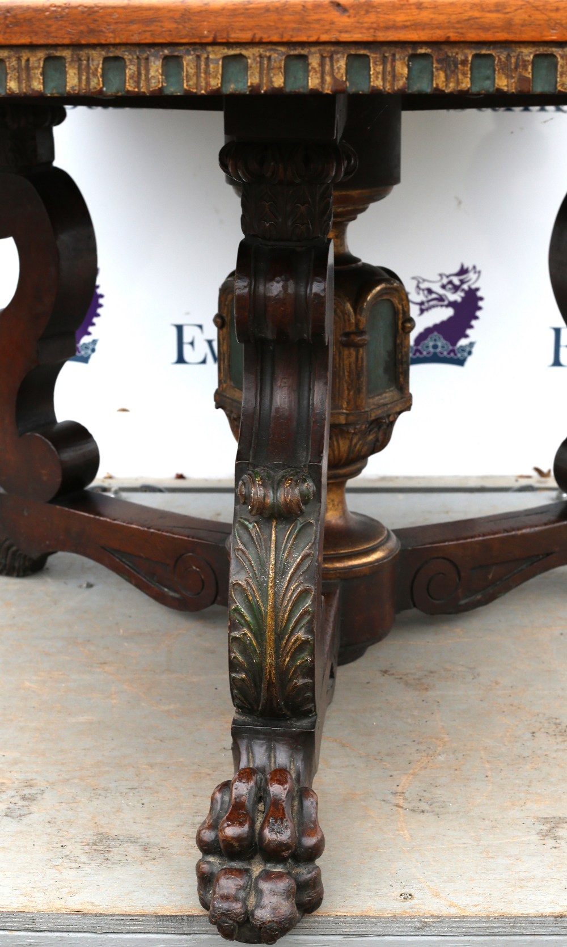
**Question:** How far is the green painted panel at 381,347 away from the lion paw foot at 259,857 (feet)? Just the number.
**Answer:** 2.2

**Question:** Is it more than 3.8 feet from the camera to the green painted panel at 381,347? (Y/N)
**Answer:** Y

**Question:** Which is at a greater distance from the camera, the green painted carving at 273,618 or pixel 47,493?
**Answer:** pixel 47,493

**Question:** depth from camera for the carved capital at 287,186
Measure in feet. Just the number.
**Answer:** 5.4

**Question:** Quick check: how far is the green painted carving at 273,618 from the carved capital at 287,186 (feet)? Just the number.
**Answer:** 1.3

